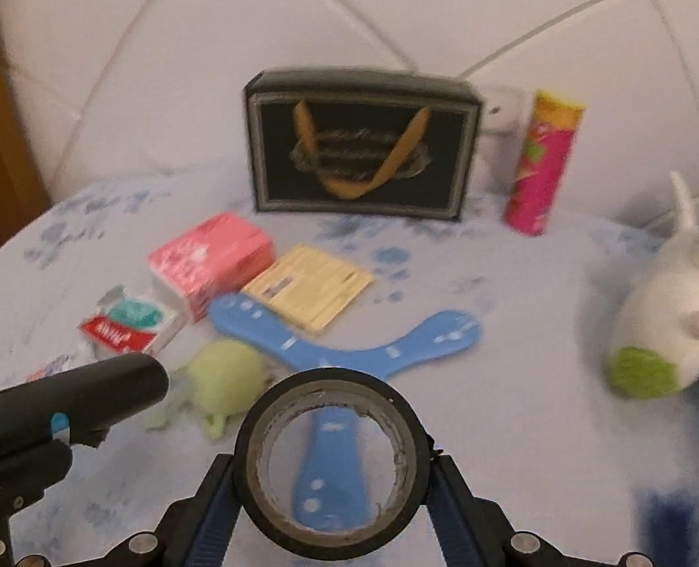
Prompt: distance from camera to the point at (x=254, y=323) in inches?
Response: 14.7

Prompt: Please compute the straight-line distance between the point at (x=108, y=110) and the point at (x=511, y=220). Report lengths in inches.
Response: 26.6

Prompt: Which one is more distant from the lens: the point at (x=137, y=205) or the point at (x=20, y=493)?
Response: point at (x=137, y=205)

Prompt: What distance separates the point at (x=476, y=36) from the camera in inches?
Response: 19.2

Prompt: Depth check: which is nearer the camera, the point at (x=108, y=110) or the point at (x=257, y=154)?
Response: point at (x=257, y=154)

